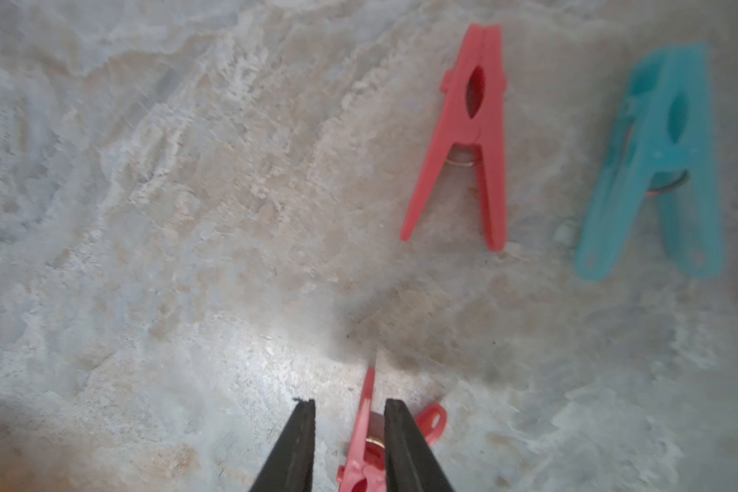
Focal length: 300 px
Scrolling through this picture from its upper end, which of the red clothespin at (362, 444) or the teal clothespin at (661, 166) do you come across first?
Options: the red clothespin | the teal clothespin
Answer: the teal clothespin
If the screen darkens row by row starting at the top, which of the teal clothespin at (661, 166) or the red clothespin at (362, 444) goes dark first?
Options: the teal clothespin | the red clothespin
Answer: the teal clothespin
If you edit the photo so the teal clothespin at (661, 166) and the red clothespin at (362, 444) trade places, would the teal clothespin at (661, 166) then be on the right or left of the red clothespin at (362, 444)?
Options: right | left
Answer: left
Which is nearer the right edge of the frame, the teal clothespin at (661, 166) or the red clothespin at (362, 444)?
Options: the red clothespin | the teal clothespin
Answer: the teal clothespin
